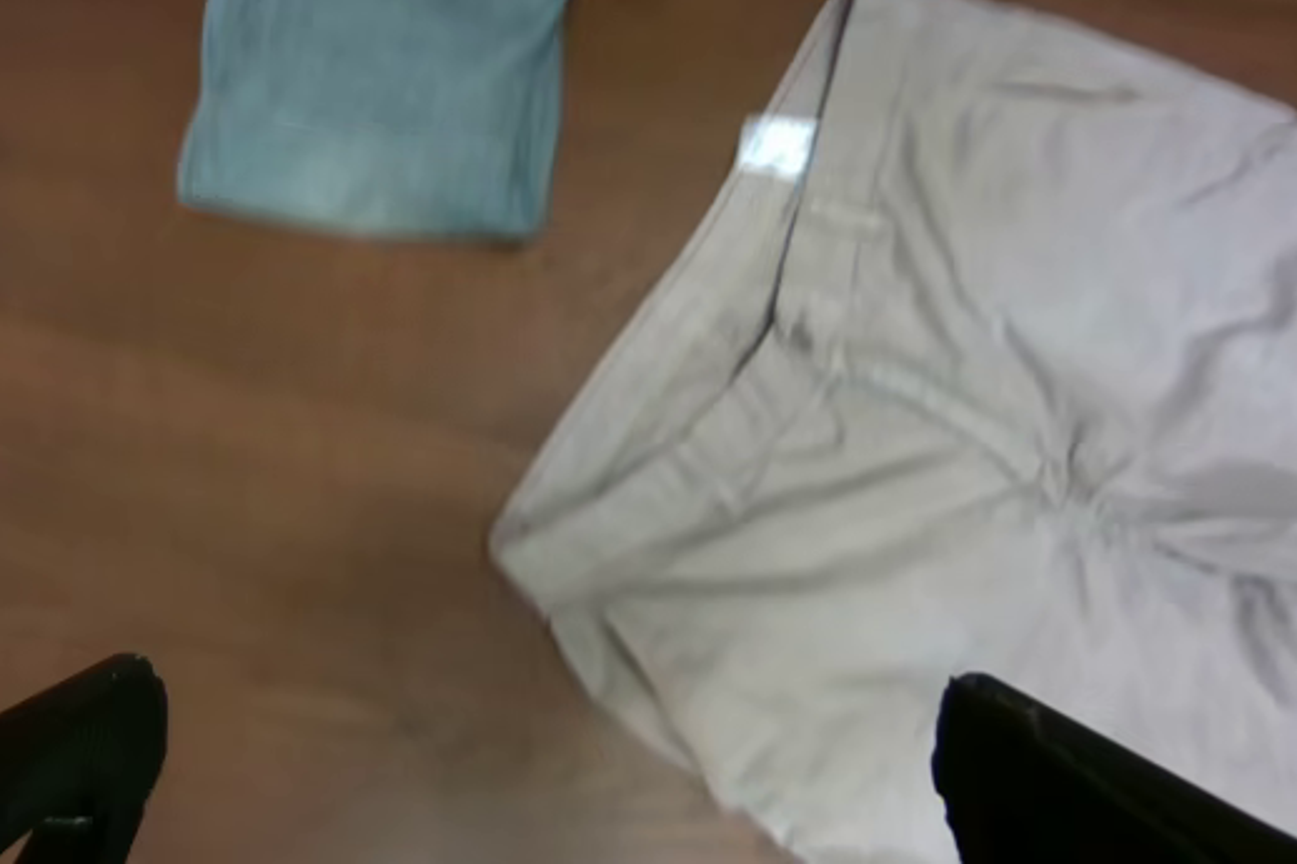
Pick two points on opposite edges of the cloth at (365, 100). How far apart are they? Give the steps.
Physical size ~ 21.7 cm
Edge pixels: (201, 100), (559, 100)
Size in pixels = 559 - 201 = 358 px
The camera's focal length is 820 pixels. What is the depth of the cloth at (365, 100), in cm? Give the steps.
Depth = focal length * physical size / size in pixels = 820 * 21.7 / 358 = 49.7 cm
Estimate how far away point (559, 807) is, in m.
0.447
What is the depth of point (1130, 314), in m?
0.473
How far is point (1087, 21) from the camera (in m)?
0.501
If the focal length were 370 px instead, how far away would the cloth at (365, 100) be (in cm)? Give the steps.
Depth = focal length * physical size / size in pixels = 370 * 21.7 / 358 = 22.4 cm
